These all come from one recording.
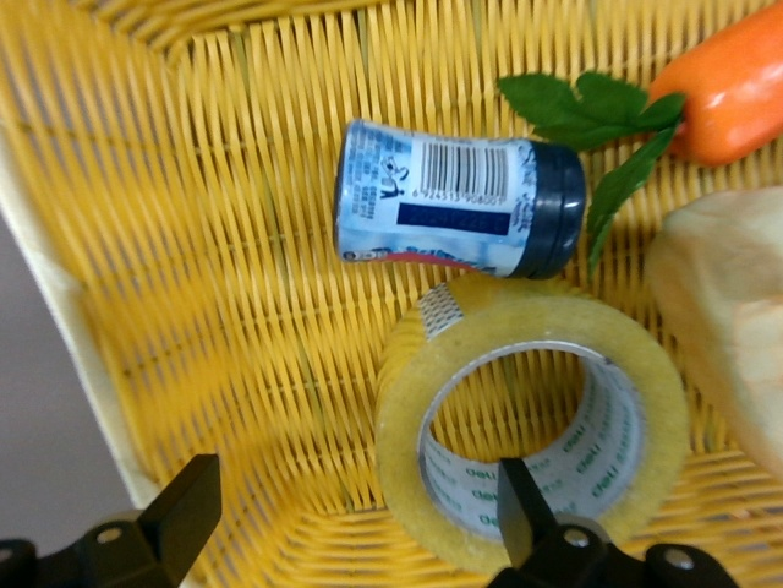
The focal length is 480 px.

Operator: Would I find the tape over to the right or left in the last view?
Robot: right
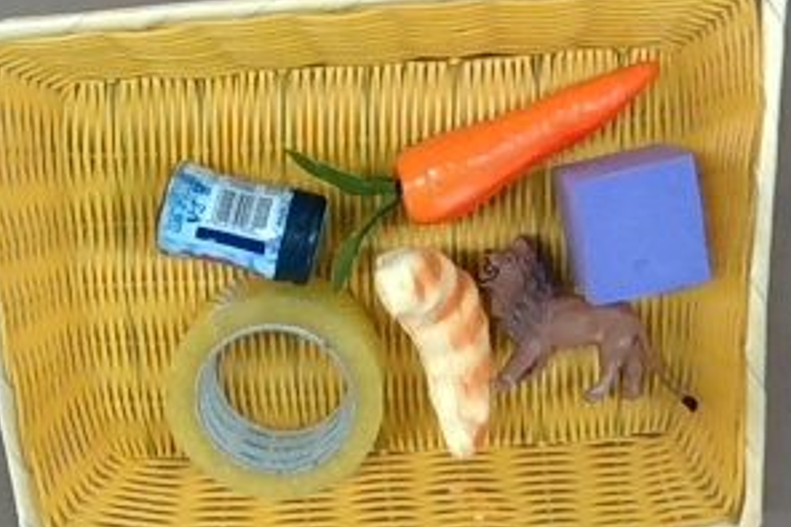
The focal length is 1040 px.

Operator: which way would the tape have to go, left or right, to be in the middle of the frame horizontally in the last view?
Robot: right
